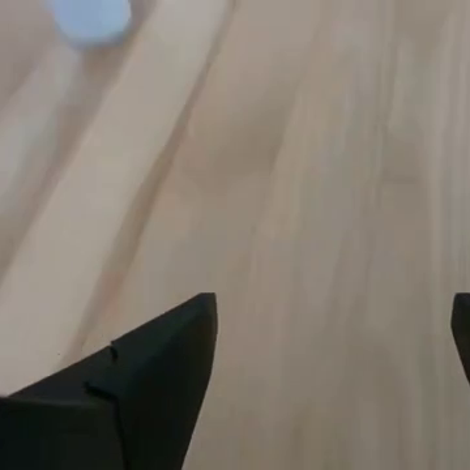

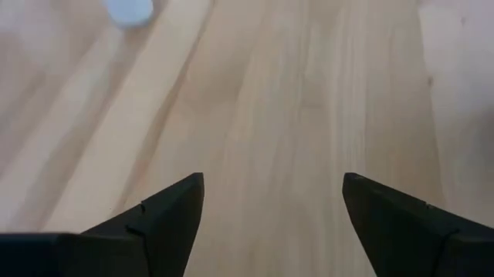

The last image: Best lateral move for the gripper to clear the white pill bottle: right.
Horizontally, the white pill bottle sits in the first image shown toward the left.
